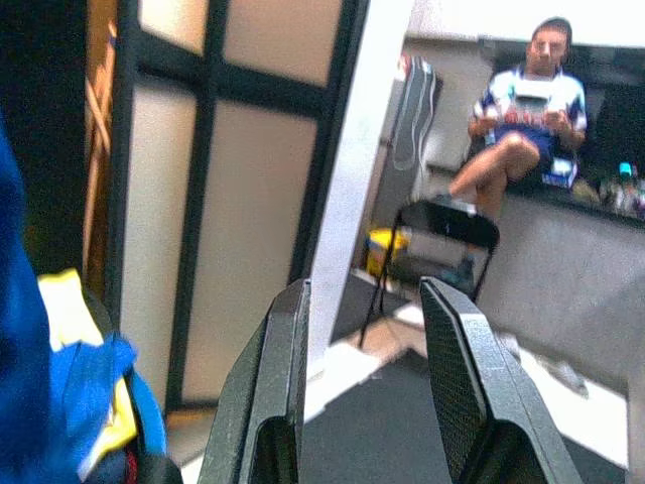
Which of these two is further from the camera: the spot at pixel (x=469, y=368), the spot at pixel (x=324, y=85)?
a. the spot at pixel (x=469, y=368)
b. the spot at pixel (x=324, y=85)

b. the spot at pixel (x=324, y=85)

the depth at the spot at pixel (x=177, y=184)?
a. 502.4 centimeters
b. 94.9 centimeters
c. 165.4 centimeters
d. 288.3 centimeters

b. 94.9 centimeters

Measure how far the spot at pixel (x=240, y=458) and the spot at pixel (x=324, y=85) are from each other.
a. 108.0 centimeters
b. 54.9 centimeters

a. 108.0 centimeters

